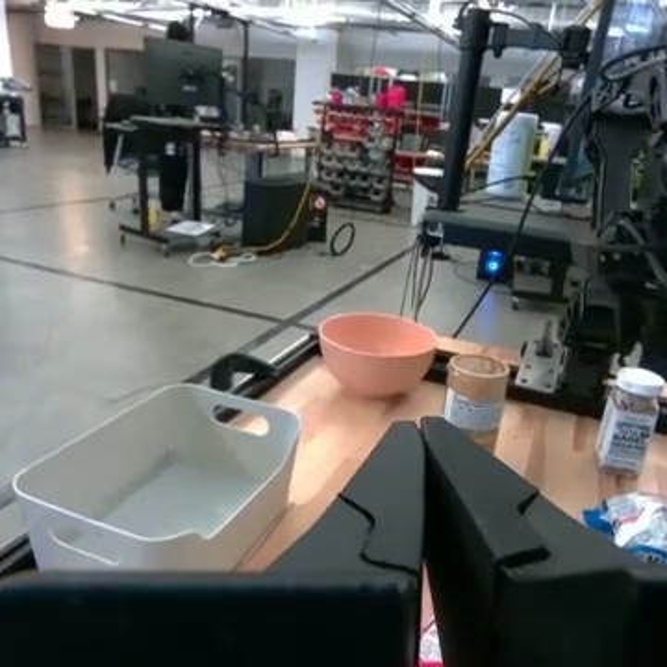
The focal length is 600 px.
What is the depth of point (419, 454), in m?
0.089
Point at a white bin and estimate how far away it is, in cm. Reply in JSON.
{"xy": [160, 493], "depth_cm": 52.4}
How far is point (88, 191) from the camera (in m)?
5.689
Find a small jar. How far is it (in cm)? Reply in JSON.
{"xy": [634, 399], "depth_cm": 59.6}
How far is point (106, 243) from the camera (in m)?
4.739
